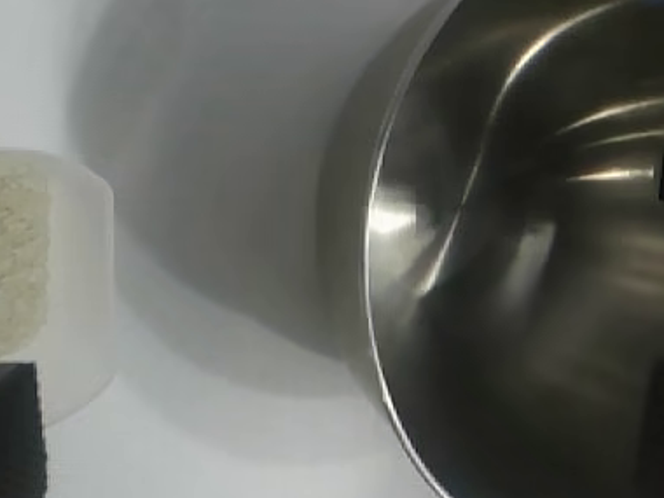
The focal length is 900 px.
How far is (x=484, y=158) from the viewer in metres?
0.371

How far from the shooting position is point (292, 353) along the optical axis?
374mm

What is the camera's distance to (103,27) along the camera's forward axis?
318mm

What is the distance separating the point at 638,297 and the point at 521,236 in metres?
0.053

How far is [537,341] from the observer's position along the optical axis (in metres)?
0.372

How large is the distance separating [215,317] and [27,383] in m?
0.238

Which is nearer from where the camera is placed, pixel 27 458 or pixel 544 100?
pixel 27 458

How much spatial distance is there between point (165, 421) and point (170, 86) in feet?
0.418

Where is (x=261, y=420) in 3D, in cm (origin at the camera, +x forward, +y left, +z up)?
(37.2, 2.9, -7.0)

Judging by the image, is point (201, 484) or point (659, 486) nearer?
point (659, 486)

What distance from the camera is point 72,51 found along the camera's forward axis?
1.027ft

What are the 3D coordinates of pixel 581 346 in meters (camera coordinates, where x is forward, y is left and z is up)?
(0.366, -0.101, -0.040)

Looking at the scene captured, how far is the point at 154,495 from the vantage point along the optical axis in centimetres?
35.2

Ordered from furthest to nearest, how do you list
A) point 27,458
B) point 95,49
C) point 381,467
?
point 381,467, point 95,49, point 27,458

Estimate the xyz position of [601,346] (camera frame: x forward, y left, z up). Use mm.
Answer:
(363, -108, -39)

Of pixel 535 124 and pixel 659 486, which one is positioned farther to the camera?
pixel 535 124

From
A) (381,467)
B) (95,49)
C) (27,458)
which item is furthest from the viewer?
(381,467)

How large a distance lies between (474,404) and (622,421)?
56 mm

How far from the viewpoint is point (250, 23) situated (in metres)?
0.346

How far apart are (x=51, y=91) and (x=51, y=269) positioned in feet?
0.217

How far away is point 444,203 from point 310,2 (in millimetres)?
98

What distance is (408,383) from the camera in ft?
1.150

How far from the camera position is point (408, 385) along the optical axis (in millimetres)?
349
